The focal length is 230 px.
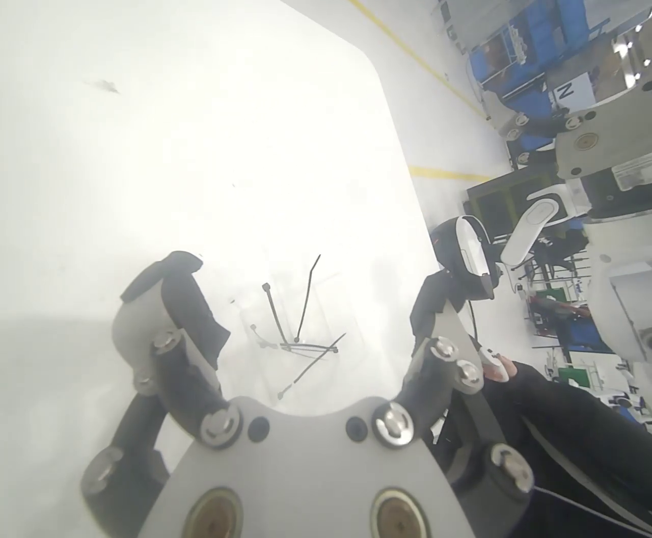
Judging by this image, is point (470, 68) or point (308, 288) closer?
point (308, 288)

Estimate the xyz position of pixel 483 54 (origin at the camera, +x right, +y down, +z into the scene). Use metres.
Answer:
(3.238, -4.041, 4.319)

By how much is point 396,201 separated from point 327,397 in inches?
13.56

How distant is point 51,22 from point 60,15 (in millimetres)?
11

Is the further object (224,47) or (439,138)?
(439,138)

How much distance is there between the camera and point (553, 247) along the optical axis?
3.505 m

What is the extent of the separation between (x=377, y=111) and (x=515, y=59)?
20.674 feet

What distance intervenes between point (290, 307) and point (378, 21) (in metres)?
3.083

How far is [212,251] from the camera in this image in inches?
7.72

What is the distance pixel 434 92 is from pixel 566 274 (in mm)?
4487

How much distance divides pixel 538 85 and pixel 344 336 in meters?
6.948

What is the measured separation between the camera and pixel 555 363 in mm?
4221

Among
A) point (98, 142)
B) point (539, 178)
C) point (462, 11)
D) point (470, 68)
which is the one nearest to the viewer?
point (98, 142)

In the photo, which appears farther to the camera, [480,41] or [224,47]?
[480,41]

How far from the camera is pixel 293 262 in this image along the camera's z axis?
24.8cm

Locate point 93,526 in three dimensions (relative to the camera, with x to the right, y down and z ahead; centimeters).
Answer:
(-12.1, 14.3, 12.5)

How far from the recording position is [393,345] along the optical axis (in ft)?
1.078

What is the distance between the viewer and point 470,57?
4394 millimetres

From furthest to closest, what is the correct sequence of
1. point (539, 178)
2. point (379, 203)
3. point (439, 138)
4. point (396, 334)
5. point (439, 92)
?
point (439, 92) > point (439, 138) > point (539, 178) > point (379, 203) > point (396, 334)

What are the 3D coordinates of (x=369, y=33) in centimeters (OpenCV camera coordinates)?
(48.7, -203.0, 197.2)

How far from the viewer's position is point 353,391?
26.2 centimetres

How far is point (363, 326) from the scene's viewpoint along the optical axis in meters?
0.297

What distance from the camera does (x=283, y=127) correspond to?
10.97 inches
